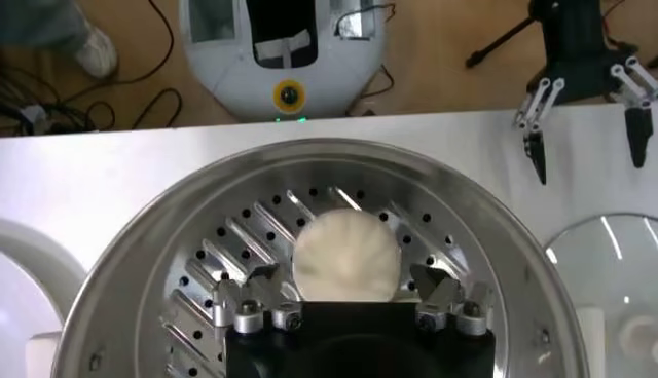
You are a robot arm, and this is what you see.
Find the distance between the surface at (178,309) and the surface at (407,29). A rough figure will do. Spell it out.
One hundred seventeen centimetres
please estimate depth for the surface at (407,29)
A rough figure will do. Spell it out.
One hundred sixteen centimetres
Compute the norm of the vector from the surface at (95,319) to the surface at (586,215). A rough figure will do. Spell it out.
Fifty-three centimetres
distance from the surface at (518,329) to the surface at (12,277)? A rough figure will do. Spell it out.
Forty-nine centimetres
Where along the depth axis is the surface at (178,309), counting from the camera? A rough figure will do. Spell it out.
Twenty-five centimetres
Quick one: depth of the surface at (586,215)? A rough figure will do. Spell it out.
Forty-four centimetres
